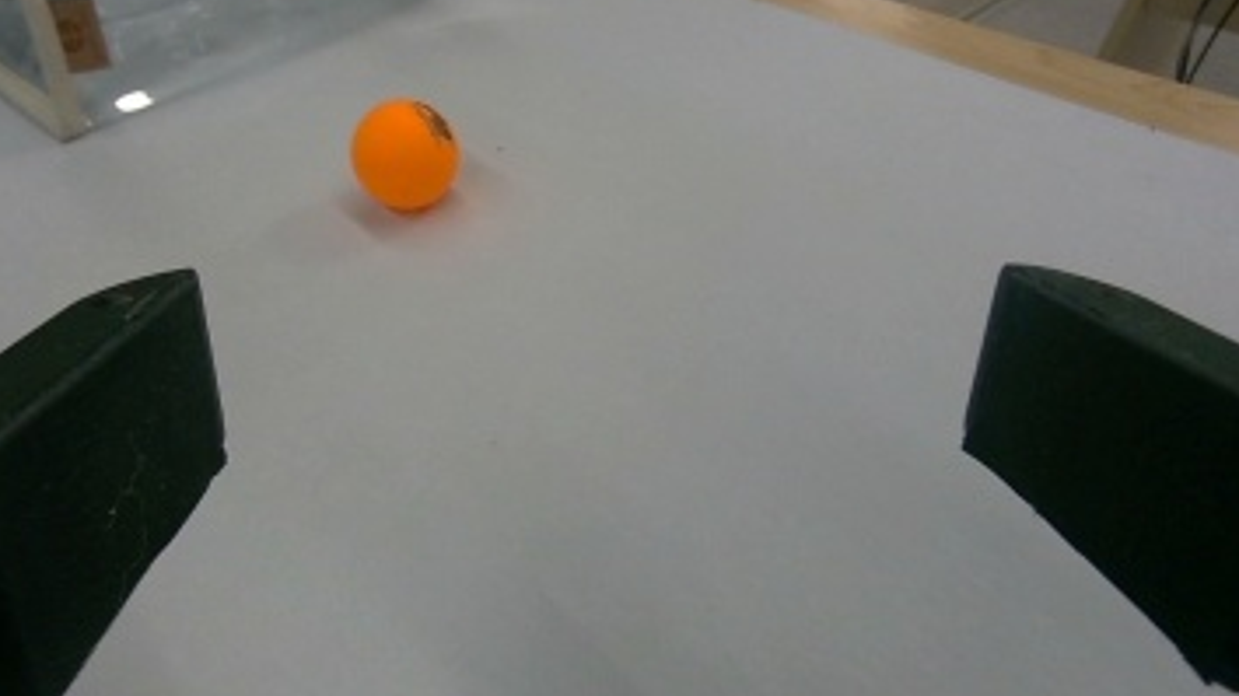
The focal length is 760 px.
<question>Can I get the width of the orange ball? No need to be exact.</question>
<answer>To fit around the orange ball, the fingers should spread 40 mm.</answer>
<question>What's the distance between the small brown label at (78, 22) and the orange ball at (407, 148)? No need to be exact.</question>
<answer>The direct distance between the small brown label at (78, 22) and the orange ball at (407, 148) works out to 174 mm.</answer>
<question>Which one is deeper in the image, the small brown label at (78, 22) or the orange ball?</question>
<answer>Of the orange ball and the small brown label at (78, 22), the camera is farther from the small brown label.</answer>
